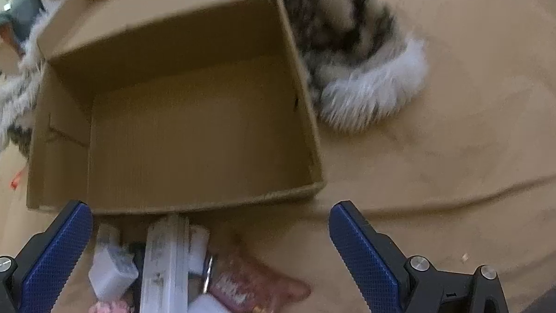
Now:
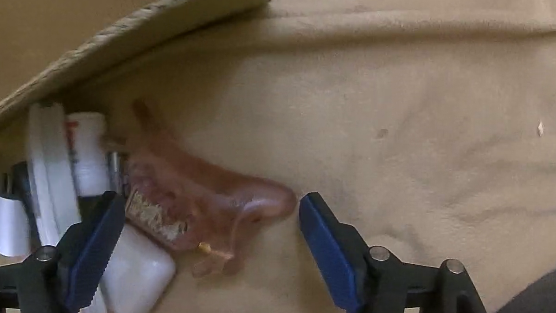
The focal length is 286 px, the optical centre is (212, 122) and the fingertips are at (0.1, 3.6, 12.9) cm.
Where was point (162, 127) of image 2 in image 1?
[247, 245]
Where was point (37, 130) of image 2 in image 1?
[174, 230]
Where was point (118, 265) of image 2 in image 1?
out of view
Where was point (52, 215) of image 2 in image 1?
[174, 279]
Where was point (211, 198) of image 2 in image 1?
[268, 283]
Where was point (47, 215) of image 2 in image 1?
[173, 279]
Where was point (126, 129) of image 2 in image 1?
[224, 242]
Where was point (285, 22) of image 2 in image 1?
[322, 205]
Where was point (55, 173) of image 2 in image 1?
[180, 256]
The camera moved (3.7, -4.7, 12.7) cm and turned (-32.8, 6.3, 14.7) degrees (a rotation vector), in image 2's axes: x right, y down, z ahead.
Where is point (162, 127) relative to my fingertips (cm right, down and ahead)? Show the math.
In image 1: (247, 245)
Lens distortion: too large to triangulate
Estimated depth ≈ 14.0 cm
Right of the camera = (x − centre x) × depth / focal length = (162 − 212) × 14.0 / 286 = -2.4 cm
Down from the camera = (y − centre y) × depth / focal length = (127 − 122) × 14.0 / 286 = 0.2 cm
From the fingertips = (right, down, depth) − fingertips = (-2.4, 0.2, 14.0) − (0.1, 3.6, 12.9) = (-2.5, -3.4, 1.1) cm
Between the fingers? no
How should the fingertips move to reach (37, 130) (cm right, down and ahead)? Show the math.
In image 1: (174, 230)
Lens distortion: too large to triangulate
Estimated depth ≈ 13.0 cm
Right of the camera ≈ -9.2 cm
Down from the camera ≈ 0.4 cm
From the fingertips = (right, down, depth) − fingertips = (-9.2, 0.4, 13.0) − (0.1, 3.6, 12.9) = (-9.3, -3.2, 0.1) cm
Between the fingers? no
